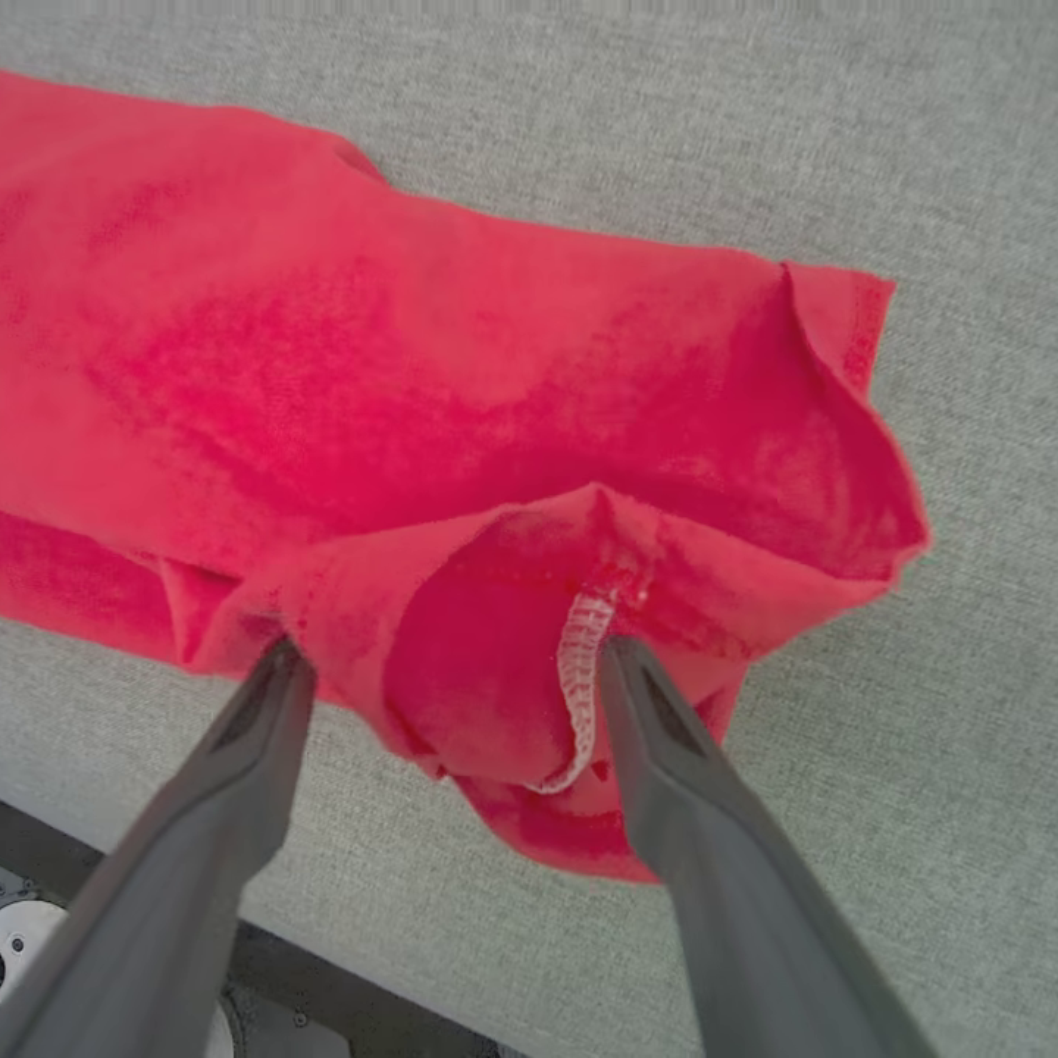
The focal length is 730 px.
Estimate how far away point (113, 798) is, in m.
0.19
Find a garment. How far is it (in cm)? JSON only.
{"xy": [190, 394], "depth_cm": 14.2}
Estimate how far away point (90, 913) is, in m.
0.06
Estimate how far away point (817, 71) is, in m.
0.15
